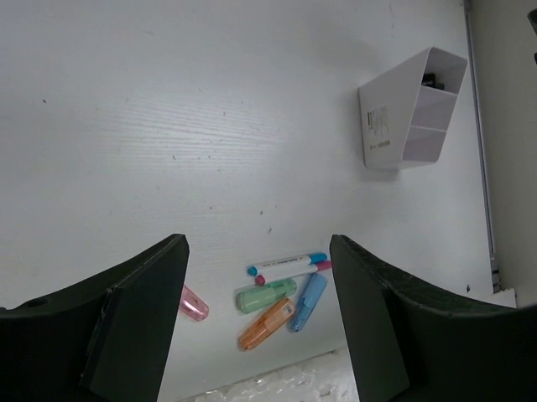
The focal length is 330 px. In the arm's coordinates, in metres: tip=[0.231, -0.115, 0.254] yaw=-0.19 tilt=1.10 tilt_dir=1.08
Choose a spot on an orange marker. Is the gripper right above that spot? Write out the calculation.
Orange marker: at (278, 314)
Where the gripper would land: (154, 246)
Offset right in the image ≈ 0.155 m
Offset up in the image ≈ -0.088 m
Image right, in the arm's axes = (cos(yaw), sin(yaw)) = (cos(-0.19), sin(-0.19)) = (0.982, -0.189)
Image up, in the arm's axes = (-sin(yaw), cos(yaw)) = (0.189, 0.982)
Move = offset right × image right + offset up × image up = 0.155 × (0.982, -0.189) + (-0.088) × (0.189, 0.982) = (0.136, -0.116) m
Target = tip + move = (0.231, -0.115) + (0.136, -0.116) = (0.367, -0.231) m
Distance to move = √(0.136² + (-0.116)²) = 0.179 m
Lined up (within 0.02 m)? 0.179 ≥ 0.02, so no
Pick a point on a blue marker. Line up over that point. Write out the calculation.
Blue marker: at (315, 286)
Where the gripper would land: (154, 246)
Offset right in the image ≈ 0.215 m
Offset up in the image ≈ -0.057 m
Image right, in the arm's axes = (cos(yaw), sin(yaw)) = (cos(-0.19), sin(-0.19)) = (0.982, -0.189)
Image up, in the arm's axes = (-sin(yaw), cos(yaw)) = (0.189, 0.982)
Move = offset right × image right + offset up × image up = 0.215 × (0.982, -0.189) + (-0.057) × (0.189, 0.982) = (0.200, -0.097) m
Target = tip + move = (0.231, -0.115) + (0.200, -0.097) = (0.431, -0.212) m
Distance to move = √(0.200² + (-0.097)²) = 0.222 m
Lined up already (within 0.02 m)? 0.222 ≥ 0.02, so no
